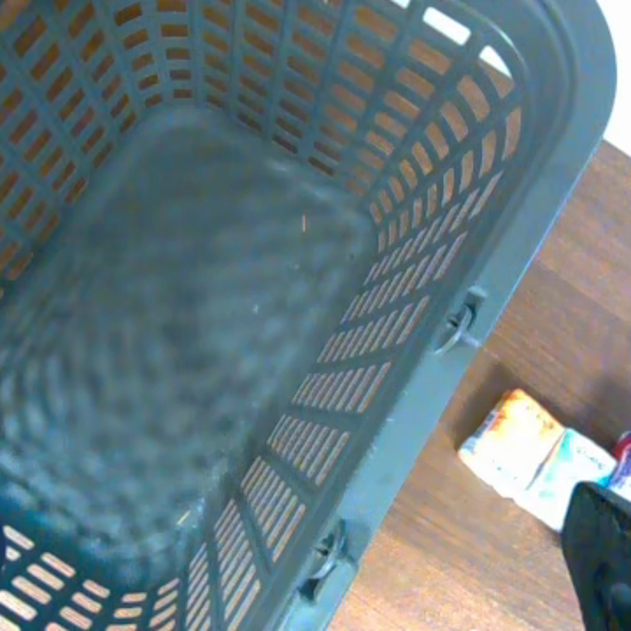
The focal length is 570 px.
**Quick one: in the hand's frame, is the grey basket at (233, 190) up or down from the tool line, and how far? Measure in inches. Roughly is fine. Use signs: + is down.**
2

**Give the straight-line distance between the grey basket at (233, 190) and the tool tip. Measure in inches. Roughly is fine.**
17

